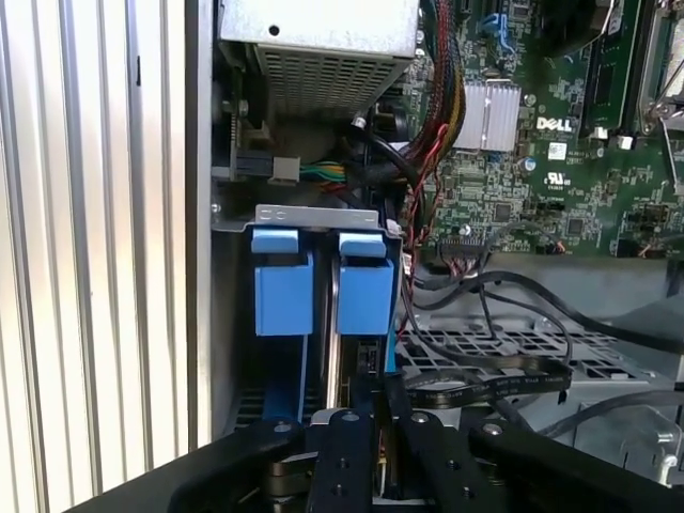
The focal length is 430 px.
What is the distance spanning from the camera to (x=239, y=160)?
16.1cm

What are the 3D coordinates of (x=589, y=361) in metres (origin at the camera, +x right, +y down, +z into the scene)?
(0.158, 0.064, 0.267)

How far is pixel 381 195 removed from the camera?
247mm

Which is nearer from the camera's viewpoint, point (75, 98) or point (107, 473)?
point (75, 98)

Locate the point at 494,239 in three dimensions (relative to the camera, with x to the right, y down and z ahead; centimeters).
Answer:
(10.9, -1.6, 30.2)

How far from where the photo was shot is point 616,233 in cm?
31.7

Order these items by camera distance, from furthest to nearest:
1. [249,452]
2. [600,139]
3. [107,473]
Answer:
[107,473]
[600,139]
[249,452]

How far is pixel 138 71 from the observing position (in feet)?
0.91

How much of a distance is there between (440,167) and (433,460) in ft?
0.77

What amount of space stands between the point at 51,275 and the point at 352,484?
0.29 meters

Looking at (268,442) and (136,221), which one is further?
(136,221)

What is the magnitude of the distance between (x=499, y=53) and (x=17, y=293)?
363mm

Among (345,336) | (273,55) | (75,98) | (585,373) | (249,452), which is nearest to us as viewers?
(249,452)

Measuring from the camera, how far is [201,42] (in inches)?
4.94

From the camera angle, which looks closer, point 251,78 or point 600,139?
point 251,78

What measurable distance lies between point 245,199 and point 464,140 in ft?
0.57

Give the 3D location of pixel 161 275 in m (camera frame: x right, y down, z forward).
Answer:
(-0.127, 0.009, 0.299)

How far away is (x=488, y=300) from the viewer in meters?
0.32

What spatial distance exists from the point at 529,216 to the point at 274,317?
0.22 m

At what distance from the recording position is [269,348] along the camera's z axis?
11.56 inches

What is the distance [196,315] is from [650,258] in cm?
33.6

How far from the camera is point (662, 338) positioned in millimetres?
253

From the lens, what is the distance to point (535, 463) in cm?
8.5
